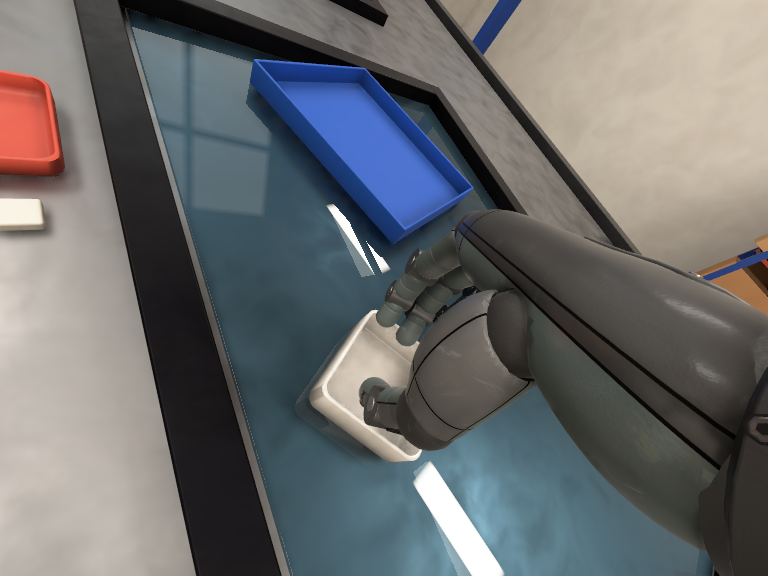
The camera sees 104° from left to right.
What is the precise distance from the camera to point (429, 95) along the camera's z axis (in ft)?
2.116

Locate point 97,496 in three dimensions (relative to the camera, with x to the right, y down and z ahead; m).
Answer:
(-0.152, 0.111, 0.159)

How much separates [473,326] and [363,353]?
0.645ft

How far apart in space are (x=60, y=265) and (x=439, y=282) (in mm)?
253

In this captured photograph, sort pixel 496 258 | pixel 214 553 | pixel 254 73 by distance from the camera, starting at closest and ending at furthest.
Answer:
pixel 496 258, pixel 214 553, pixel 254 73

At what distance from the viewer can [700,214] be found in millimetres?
3632

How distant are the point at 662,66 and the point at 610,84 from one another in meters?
0.523

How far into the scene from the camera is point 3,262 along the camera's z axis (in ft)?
0.608

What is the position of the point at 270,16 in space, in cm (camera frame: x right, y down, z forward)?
(-19.2, -45.9, 50.6)

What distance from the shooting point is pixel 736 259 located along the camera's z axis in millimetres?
2725

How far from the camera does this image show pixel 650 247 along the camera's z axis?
13.225 ft

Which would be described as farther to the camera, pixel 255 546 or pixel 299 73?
pixel 299 73

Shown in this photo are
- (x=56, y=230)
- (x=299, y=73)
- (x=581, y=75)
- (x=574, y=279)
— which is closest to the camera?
(x=574, y=279)

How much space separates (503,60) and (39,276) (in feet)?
21.648

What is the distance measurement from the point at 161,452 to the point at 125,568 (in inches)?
2.04

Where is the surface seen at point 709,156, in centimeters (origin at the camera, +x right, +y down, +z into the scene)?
(380.8, -153.8, 350.1)

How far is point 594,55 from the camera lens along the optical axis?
13.596 ft

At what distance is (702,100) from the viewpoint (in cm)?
347.1

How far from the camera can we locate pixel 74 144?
0.242 metres

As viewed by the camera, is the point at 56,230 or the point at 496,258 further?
the point at 56,230

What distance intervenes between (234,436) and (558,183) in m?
1.019

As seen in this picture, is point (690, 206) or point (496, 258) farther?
point (690, 206)

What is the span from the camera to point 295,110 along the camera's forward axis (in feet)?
1.184
